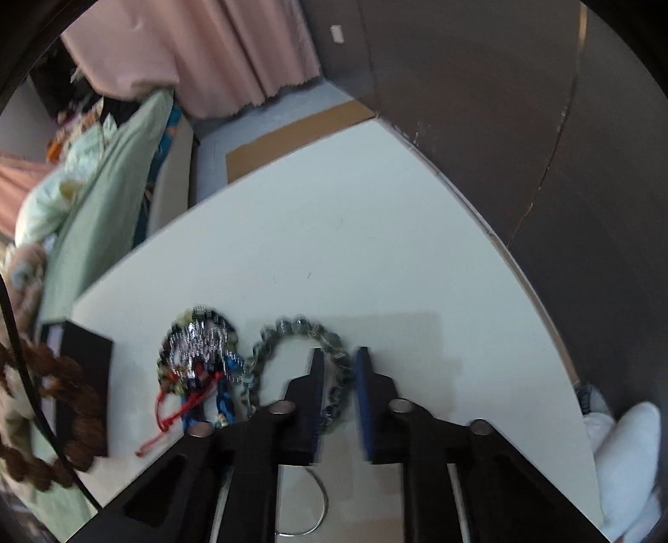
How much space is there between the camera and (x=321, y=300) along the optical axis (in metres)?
0.145

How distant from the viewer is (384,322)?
130 millimetres

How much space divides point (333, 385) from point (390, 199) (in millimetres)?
117

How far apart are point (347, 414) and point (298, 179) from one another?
167 millimetres

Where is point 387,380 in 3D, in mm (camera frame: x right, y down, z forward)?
(20, 41, 93)

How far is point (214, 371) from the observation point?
12.9cm

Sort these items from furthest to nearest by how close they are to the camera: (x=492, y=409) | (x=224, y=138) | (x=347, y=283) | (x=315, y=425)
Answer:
(x=224, y=138)
(x=347, y=283)
(x=492, y=409)
(x=315, y=425)

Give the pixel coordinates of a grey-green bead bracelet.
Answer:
(297,329)

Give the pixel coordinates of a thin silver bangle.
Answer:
(308, 509)

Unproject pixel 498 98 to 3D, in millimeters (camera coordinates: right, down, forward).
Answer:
(322, -352, 361)

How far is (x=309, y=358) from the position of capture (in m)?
0.131

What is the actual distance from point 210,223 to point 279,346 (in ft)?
0.419

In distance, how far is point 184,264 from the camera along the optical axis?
18.9 centimetres

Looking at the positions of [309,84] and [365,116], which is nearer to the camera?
[365,116]

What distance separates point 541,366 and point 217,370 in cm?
17.4

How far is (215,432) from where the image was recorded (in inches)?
2.48

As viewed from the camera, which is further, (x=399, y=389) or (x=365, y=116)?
(x=365, y=116)

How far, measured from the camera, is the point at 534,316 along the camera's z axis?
107 millimetres

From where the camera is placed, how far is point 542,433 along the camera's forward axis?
3.09 inches
